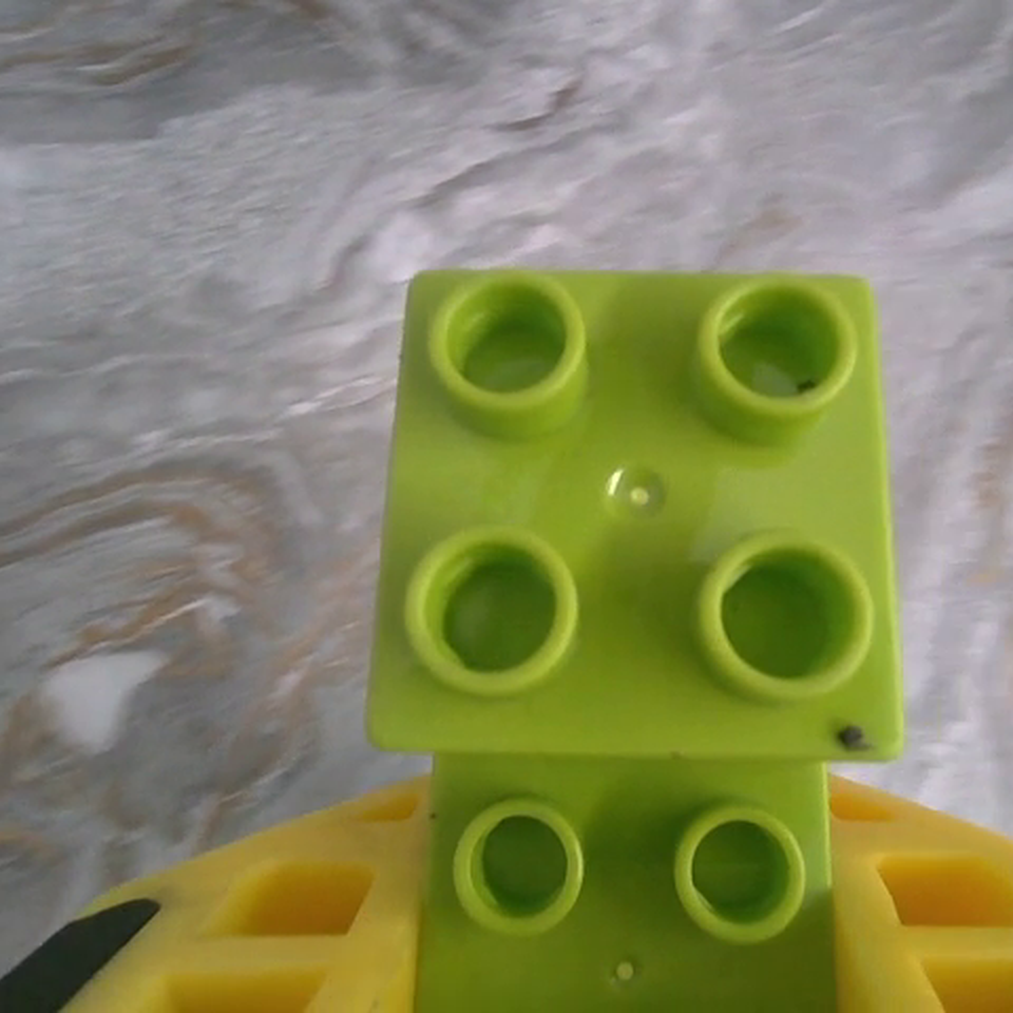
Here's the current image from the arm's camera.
1. What's the grasp width for the green toy block located at x=638, y=564 in centimeters?
3.2
